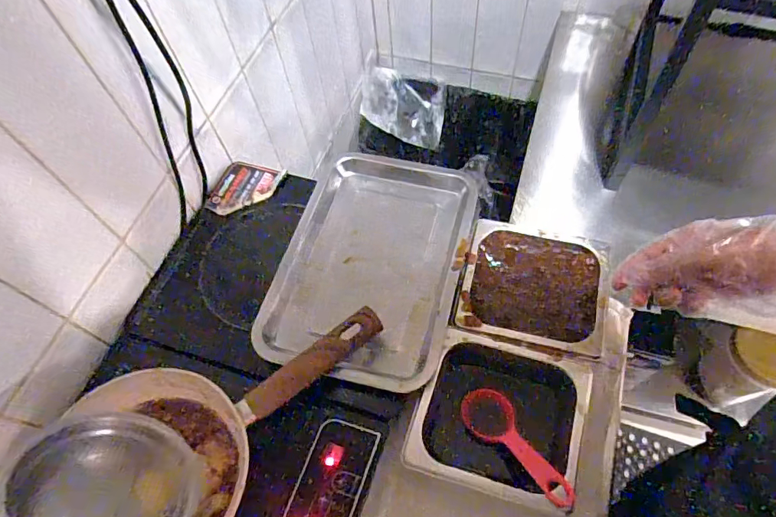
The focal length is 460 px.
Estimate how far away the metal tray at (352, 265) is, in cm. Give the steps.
Edges: (396, 160), (337, 378)
True size ≈ 27.9 cm
Size in the image = √((396 − 337)² + (378 − 160)²) = 226 px
Depth = focal length × true size / size in the image = 460 × 27.9 / 226 = 56.8 cm
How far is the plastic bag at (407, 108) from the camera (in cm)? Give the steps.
Edges: (361, 97), (443, 118)
True size ≈ 21.3 cm
Size in the image = √((443 − 361)² + (118 − 97)²) = 85 px
Depth = focal length × true size / size in the image = 460 × 21.3 / 85 = 115.3 cm
